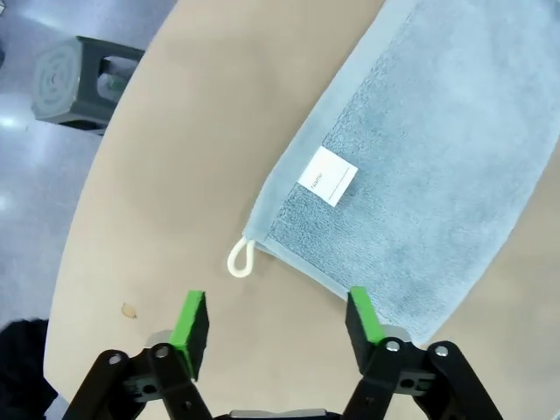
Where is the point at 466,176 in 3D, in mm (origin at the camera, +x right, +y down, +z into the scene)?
(139, -29, 207)

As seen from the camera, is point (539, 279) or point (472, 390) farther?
point (539, 279)

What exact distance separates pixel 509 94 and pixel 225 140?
0.750 ft

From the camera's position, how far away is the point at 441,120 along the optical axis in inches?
8.03

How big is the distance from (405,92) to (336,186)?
87 mm

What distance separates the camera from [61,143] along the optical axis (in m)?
1.251

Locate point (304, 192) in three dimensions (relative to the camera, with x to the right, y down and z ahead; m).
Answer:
(0.019, -0.017, 0.231)

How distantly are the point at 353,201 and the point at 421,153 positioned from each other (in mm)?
61

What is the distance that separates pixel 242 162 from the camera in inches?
9.28

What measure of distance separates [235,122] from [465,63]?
0.604 feet

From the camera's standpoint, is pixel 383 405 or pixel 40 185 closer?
pixel 383 405

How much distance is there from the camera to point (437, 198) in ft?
0.701

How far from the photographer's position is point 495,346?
8.71 inches

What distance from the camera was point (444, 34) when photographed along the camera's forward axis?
19.1 cm

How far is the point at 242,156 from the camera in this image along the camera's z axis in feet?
0.771

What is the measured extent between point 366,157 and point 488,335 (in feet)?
0.624

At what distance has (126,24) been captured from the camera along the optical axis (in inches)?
43.54

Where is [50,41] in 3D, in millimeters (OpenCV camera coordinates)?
(-1229, -931, 1194)

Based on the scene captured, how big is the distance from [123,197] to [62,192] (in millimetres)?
1381

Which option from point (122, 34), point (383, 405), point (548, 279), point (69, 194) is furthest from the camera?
point (69, 194)

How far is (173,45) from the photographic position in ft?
0.754

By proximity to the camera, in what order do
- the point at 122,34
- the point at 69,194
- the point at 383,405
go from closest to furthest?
1. the point at 383,405
2. the point at 122,34
3. the point at 69,194

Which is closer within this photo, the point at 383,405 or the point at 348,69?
the point at 383,405
